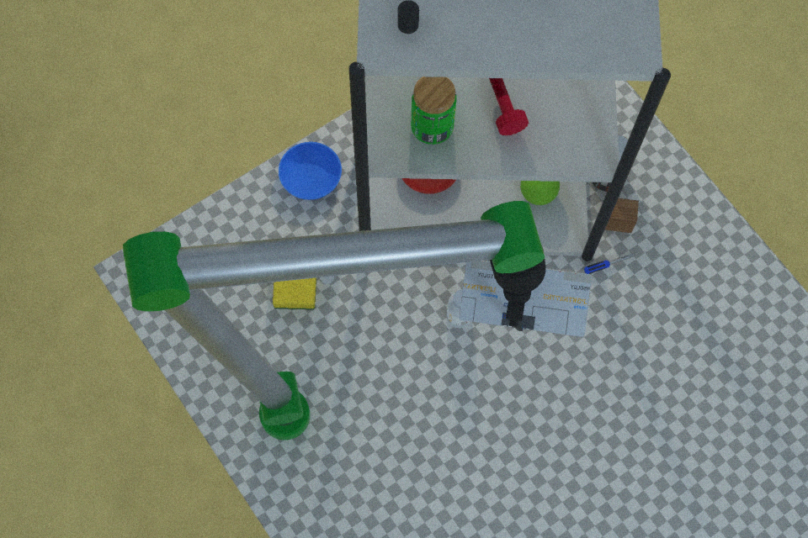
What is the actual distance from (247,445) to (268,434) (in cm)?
4.1

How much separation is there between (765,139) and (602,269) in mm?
1179

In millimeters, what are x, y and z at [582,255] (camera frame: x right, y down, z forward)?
(316, -25, 2197)

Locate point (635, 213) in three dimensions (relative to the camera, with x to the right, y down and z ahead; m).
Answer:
(0.407, -0.098, 2.168)

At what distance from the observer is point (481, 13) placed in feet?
5.307

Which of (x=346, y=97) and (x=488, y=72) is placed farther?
(x=346, y=97)

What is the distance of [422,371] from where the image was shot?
83.73 inches

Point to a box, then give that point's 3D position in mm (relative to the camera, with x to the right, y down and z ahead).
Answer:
[544, 306], at (199, 53, 1756)

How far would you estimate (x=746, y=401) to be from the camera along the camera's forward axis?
2.114m

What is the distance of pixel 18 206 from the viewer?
3.077 meters

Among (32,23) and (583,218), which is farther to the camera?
(32,23)

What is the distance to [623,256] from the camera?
7.198ft

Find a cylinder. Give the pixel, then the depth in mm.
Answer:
(408, 17), 1573 mm

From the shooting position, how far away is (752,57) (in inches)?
127.72

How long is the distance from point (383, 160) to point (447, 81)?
6.55 inches

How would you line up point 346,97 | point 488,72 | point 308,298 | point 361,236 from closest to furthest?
point 361,236 < point 488,72 < point 308,298 < point 346,97

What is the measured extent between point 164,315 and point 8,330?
38.12 inches

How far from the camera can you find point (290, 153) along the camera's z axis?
2.243 meters

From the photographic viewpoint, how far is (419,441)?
2.084 m
